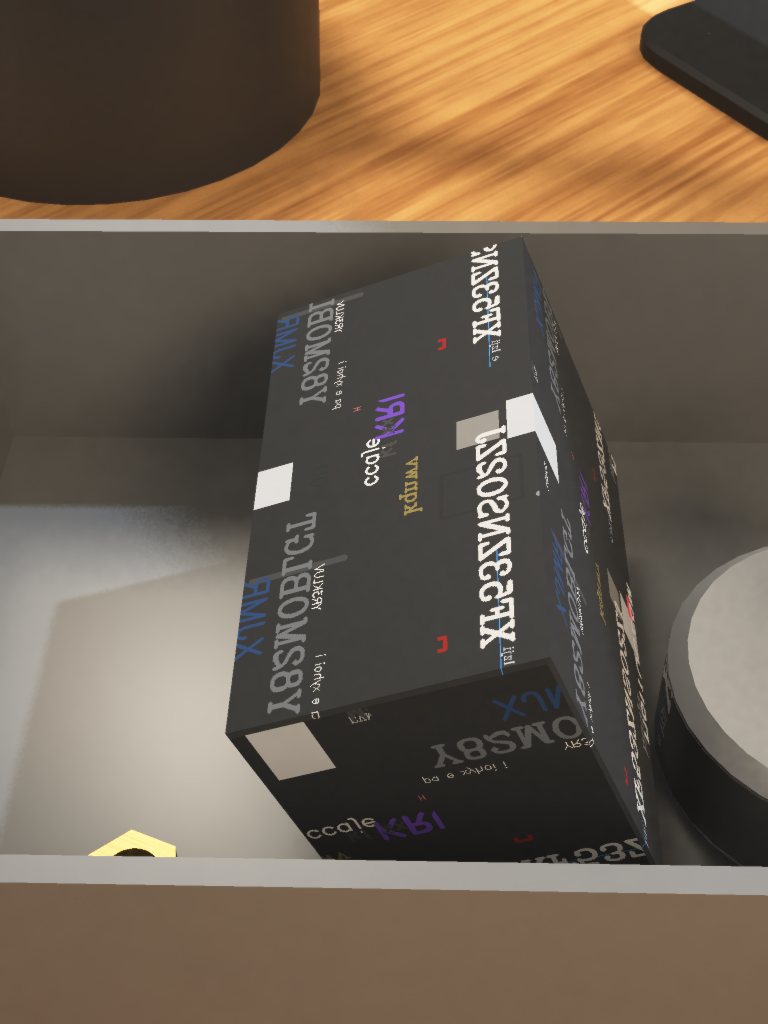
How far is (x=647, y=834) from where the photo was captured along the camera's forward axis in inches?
11.95

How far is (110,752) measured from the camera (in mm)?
363

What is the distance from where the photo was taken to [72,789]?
0.356m

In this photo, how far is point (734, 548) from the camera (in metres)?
0.409

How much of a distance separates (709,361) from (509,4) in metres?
0.290

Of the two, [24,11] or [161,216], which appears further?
[161,216]

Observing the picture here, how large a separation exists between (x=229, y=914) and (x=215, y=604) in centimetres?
14.5

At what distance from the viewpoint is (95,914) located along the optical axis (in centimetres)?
26.2

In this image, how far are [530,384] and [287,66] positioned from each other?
0.280m

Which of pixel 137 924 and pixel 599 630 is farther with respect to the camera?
pixel 599 630

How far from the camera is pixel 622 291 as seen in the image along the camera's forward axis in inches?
15.89

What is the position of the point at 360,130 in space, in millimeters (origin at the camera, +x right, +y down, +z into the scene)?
(-9, -145, 574)

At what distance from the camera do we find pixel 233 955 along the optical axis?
0.887 feet

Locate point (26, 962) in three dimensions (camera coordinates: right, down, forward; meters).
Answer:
(-0.065, 0.082, 0.274)

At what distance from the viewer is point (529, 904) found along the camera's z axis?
0.256 metres

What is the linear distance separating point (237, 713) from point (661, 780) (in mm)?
122

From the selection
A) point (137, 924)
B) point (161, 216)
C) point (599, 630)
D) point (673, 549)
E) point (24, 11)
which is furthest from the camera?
point (161, 216)
